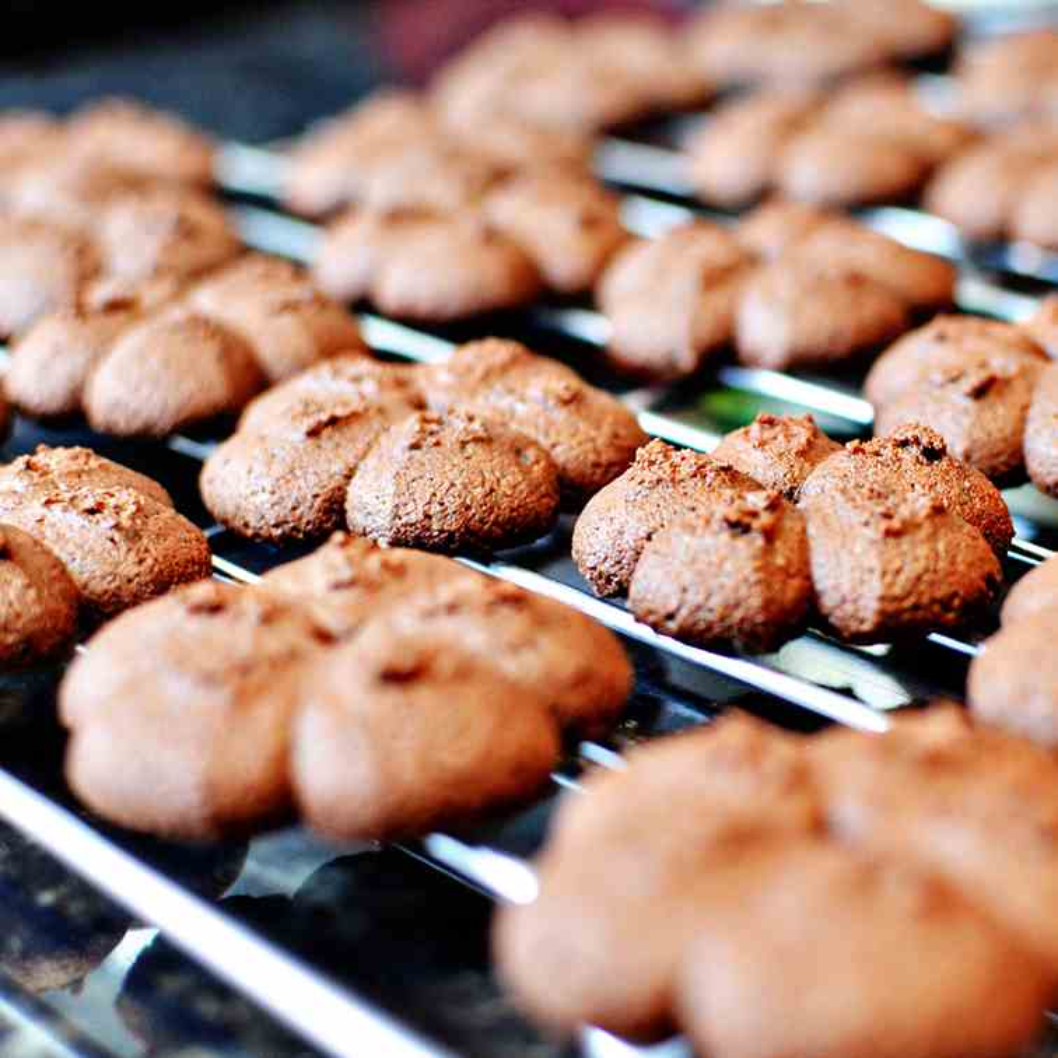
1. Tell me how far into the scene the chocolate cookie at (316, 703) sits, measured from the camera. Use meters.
Looks like 0.191m.
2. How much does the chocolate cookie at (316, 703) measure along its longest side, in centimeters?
It comes to about 4.4cm.
